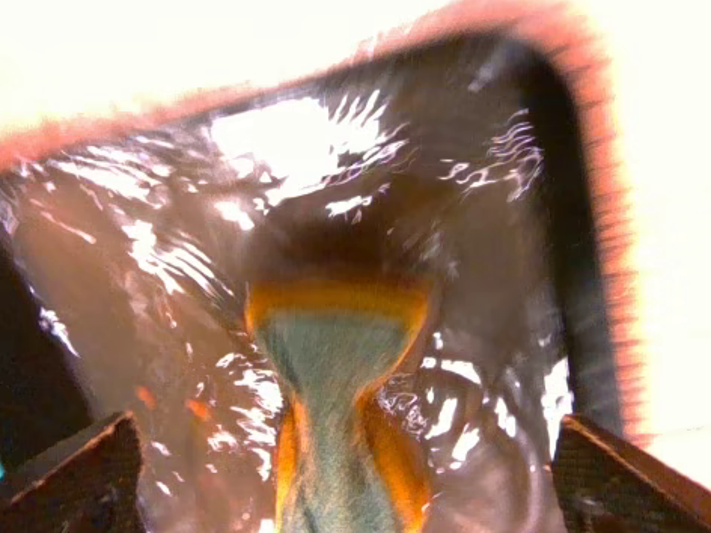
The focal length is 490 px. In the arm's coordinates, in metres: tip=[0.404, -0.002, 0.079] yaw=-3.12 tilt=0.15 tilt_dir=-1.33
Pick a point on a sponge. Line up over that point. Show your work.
Sponge: pixel (336, 353)
Where the gripper would land: (350, 337)
Offset right in the image ≈ -0.003 m
Offset up in the image ≈ -0.005 m
Image right, in the arm's axes = (cos(yaw), sin(yaw)) = (cos(-3.12), sin(-3.12)) = (-1.000, -0.022)
Image up, in the arm's axes = (-sin(yaw), cos(yaw)) = (0.022, -1.000)
Move = offset right × image right + offset up × image up = -0.003 × (-1.000, -0.022) + (-0.005) × (0.022, -1.000) = (0.003, 0.005) m
New position = tip + move = (0.404, -0.002) + (0.003, 0.005) = (0.407, 0.003) m
Length of the move = √(0.003² + 0.005²) = 0.006 m
Lined up to begin with (within 0.02 m)? 0.006 < 0.02, so yes
